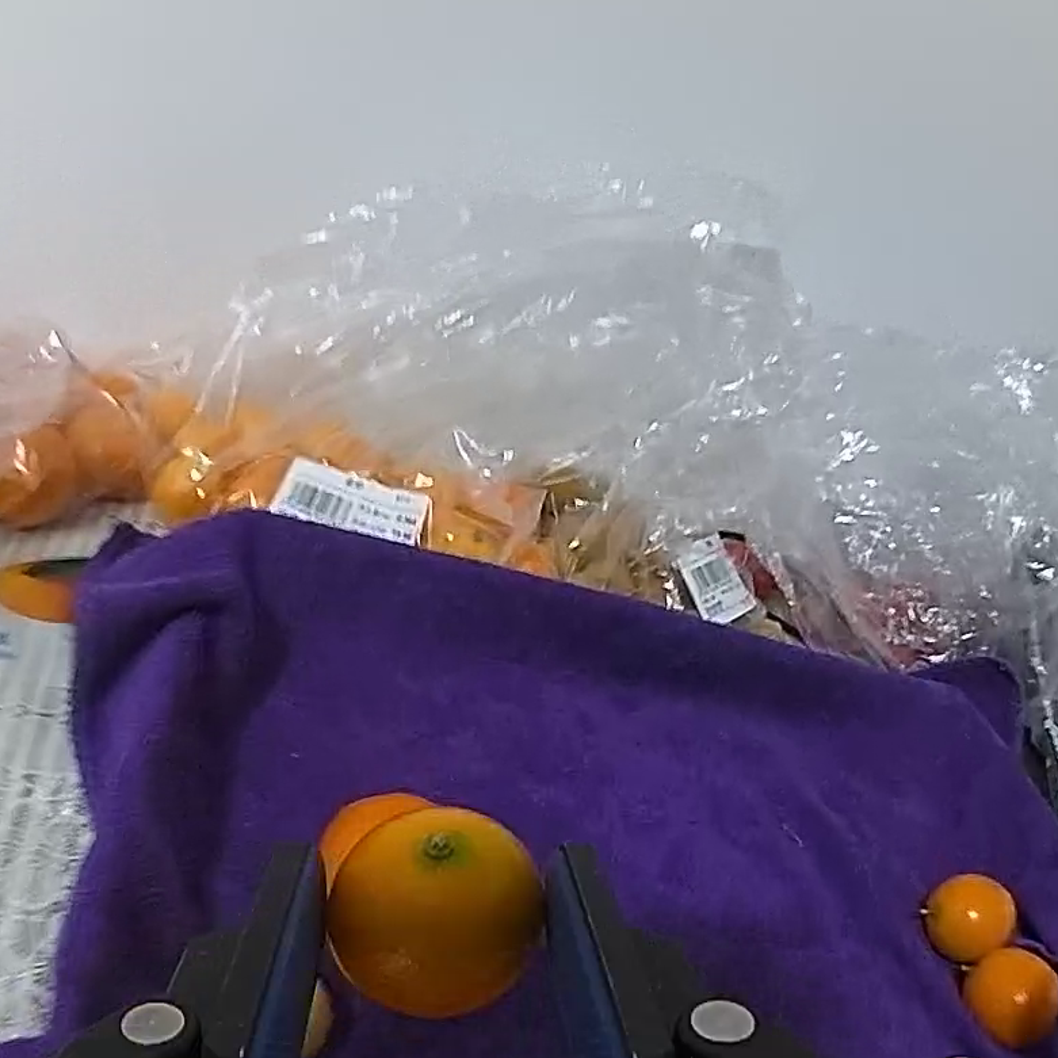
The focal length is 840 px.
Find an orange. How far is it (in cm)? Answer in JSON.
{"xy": [435, 908], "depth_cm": 11.4}
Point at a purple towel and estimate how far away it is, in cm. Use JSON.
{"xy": [774, 803], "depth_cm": 27.8}
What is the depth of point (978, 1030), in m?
0.20
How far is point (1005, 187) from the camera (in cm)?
37.2
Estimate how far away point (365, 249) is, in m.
0.32
